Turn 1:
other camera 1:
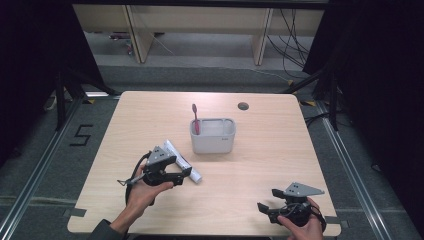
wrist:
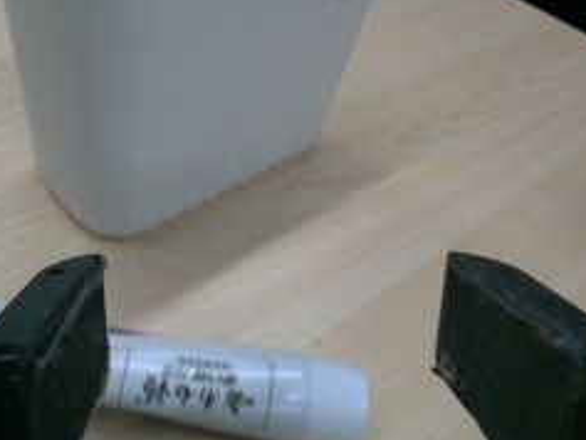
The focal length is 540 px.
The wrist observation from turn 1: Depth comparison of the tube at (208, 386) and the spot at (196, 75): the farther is the spot at (196, 75).
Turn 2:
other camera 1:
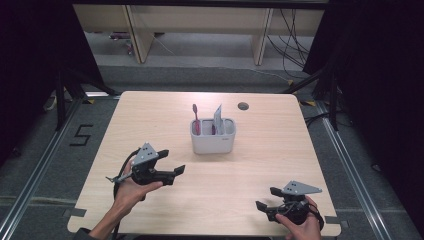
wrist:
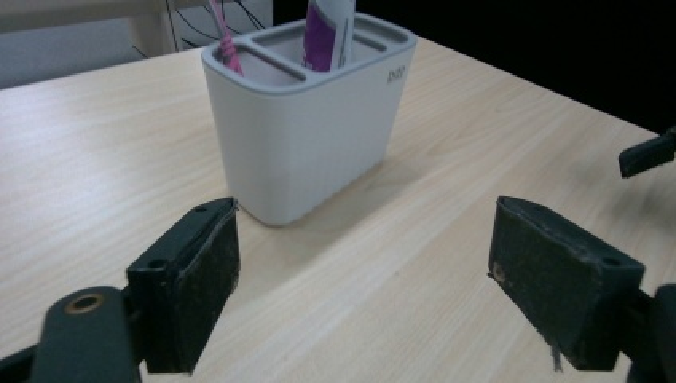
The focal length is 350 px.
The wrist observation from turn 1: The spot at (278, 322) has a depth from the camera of 8.3 inches.
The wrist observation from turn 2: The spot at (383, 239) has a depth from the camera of 10.2 inches.
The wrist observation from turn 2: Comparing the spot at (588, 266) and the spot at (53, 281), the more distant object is the spot at (53, 281).
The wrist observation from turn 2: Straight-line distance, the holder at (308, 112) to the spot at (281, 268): 4.2 inches.
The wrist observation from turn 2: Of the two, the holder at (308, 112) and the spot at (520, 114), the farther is the spot at (520, 114).
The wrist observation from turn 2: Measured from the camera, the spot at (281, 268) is 9.2 inches away.
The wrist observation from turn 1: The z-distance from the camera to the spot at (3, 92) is 10.6 inches.
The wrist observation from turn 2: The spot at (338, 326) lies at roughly 8.2 inches from the camera.
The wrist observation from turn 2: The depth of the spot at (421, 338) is 8.2 inches.
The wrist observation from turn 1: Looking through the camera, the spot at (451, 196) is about 11.6 inches away.
